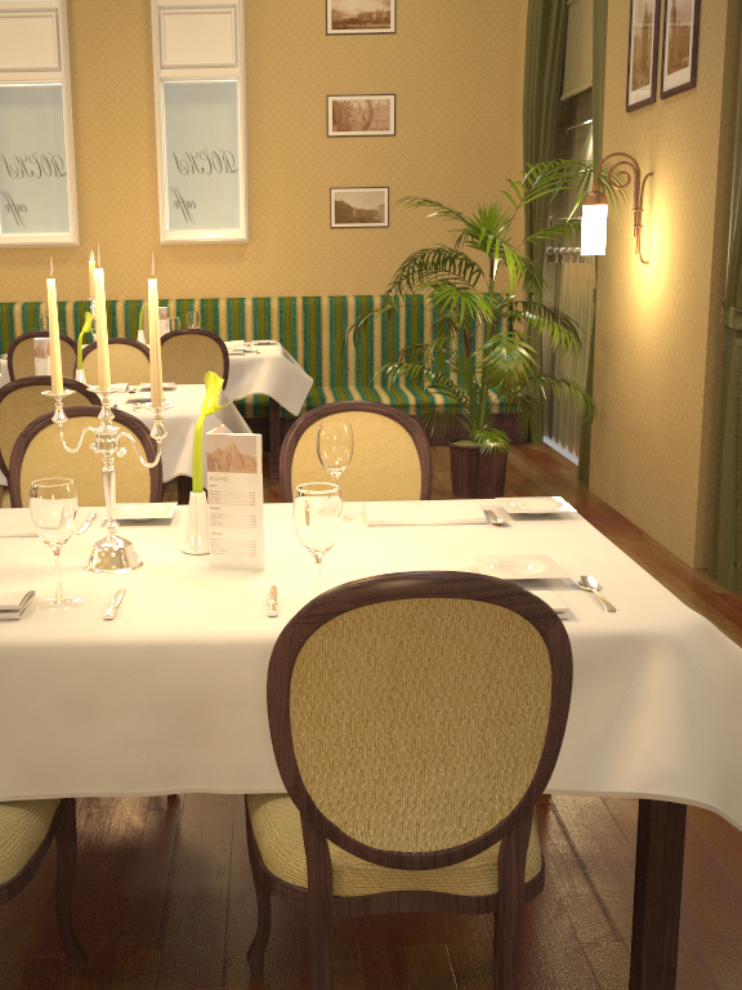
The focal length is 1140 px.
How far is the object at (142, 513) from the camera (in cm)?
274.1
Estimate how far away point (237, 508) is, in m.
2.274
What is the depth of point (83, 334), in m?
4.984
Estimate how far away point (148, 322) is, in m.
7.349
